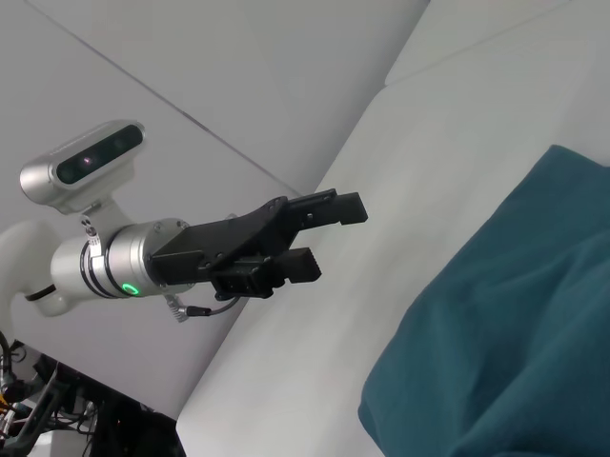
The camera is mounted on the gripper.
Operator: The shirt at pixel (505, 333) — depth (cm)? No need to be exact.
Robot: Looks like 36 centimetres.
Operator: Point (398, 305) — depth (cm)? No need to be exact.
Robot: Looks like 49 centimetres.
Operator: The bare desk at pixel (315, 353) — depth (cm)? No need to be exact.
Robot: Looks like 57 centimetres.
